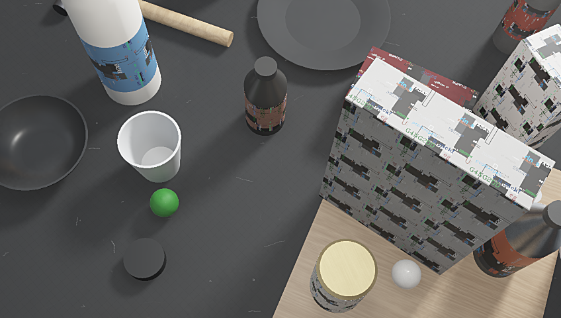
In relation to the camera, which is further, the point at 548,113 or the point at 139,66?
the point at 139,66

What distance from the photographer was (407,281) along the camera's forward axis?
2.464ft

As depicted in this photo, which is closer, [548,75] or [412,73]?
[548,75]

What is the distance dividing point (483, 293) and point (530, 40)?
1.118 ft

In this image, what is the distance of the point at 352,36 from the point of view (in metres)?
0.94

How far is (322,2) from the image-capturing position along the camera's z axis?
3.166 feet

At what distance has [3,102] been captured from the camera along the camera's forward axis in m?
0.88

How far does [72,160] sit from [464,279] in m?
0.58

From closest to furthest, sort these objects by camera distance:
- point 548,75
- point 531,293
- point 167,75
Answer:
1. point 548,75
2. point 531,293
3. point 167,75

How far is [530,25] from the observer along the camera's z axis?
0.87m

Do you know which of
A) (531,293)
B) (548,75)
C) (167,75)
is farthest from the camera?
(167,75)

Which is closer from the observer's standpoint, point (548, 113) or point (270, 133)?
point (548, 113)

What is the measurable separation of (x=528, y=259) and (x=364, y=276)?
203 millimetres

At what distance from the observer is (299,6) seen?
37.78 inches

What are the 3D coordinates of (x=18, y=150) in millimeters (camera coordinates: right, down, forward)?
(-386, -13, 842)

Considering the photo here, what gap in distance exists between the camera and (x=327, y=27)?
0.94 metres

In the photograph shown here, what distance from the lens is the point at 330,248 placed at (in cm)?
68.9

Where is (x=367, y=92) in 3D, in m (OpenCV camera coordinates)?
(0.087, -0.066, 0.569)

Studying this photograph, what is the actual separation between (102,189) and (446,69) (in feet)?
1.86

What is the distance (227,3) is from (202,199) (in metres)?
0.35

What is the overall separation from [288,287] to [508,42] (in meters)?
0.53

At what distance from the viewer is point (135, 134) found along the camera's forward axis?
2.629 ft

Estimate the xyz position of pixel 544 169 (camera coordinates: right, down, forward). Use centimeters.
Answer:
(25.0, 1.0, 54.2)
